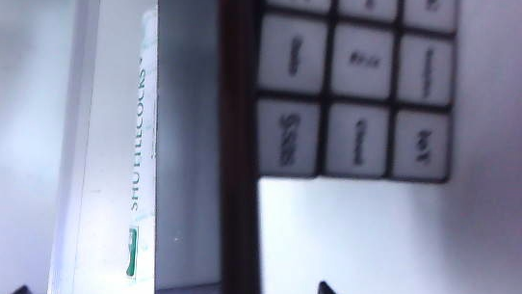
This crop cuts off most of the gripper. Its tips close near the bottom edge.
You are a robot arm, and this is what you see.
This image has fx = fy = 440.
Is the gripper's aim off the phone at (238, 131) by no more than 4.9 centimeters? yes
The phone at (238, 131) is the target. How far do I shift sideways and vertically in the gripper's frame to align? Move 1.2 centimeters to the right and 3.4 centimeters up.
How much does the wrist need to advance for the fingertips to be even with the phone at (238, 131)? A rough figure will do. Still 1 centimeter.
